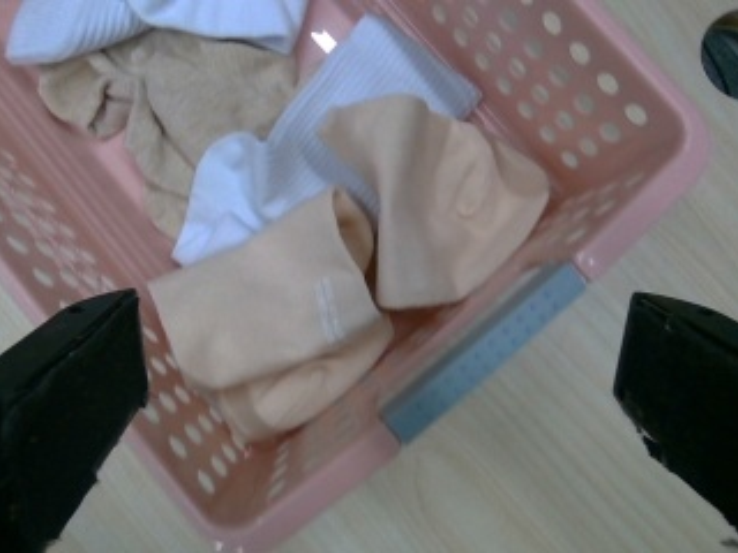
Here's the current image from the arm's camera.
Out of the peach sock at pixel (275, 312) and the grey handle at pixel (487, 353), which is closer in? the grey handle
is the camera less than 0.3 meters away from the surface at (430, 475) yes
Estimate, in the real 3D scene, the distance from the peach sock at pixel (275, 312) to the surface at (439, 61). 0.150 meters
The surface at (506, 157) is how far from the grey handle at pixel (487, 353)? 0.120 meters
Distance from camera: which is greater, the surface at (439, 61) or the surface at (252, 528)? the surface at (439, 61)
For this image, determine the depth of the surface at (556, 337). 0.248 meters
